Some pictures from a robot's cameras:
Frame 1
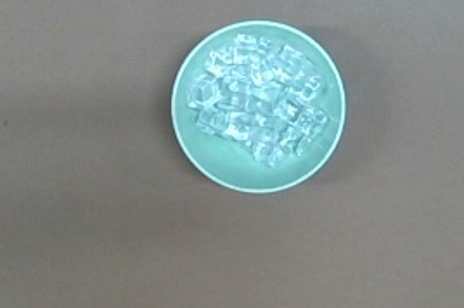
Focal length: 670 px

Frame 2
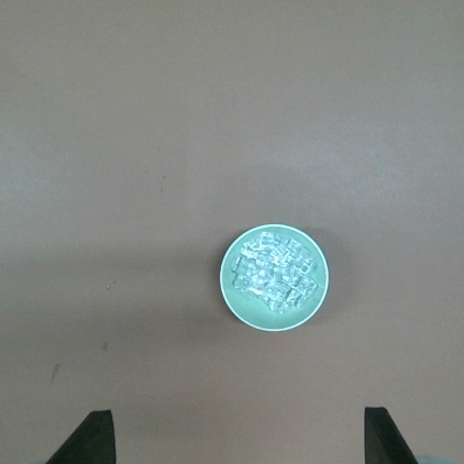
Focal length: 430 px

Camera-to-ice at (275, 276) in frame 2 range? roughly 22 inches
